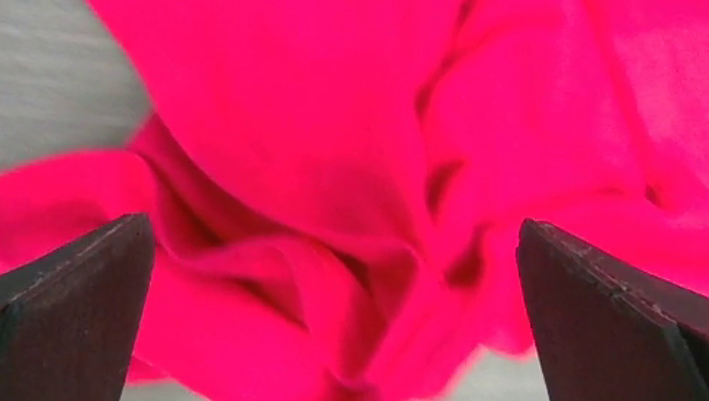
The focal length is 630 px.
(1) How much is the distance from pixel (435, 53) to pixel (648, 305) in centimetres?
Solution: 17.1
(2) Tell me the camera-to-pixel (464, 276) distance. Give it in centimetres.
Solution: 24.1
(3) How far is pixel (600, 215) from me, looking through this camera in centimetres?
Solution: 27.5
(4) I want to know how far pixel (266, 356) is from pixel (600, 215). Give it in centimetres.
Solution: 15.4
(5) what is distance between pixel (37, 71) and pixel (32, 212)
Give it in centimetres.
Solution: 5.5
